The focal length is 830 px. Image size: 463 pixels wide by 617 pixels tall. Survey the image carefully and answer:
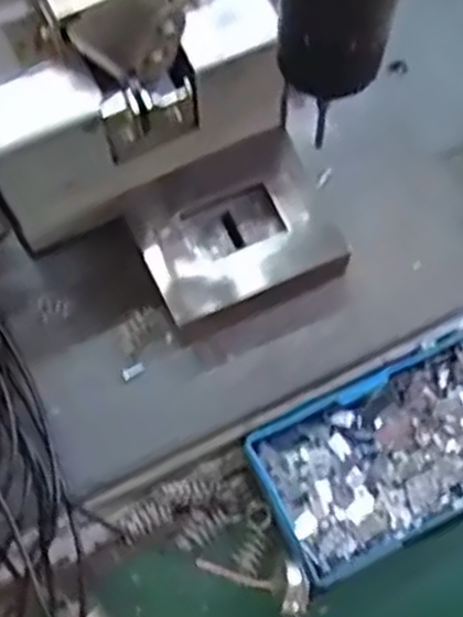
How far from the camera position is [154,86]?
32.8 cm

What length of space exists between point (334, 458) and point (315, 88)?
167 mm

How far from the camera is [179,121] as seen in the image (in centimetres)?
33.6

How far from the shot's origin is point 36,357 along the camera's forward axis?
1.174 feet

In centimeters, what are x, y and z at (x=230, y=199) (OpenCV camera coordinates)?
(0.0, -4.6, 36.8)

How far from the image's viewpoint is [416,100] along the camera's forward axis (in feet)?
1.336

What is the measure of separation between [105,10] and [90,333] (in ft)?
0.420

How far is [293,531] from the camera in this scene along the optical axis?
34.9cm

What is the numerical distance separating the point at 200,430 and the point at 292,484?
0.048 m

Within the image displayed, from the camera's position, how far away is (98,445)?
1.149 feet

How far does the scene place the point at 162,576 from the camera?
0.356m

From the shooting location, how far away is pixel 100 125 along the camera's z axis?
321mm

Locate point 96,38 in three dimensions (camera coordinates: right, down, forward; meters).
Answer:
(-0.048, -0.094, 0.309)

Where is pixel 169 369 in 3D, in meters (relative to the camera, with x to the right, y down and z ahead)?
(-0.027, 0.027, 0.360)

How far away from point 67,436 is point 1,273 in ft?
0.271

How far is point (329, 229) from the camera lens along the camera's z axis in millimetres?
357

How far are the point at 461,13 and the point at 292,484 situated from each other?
0.796 ft
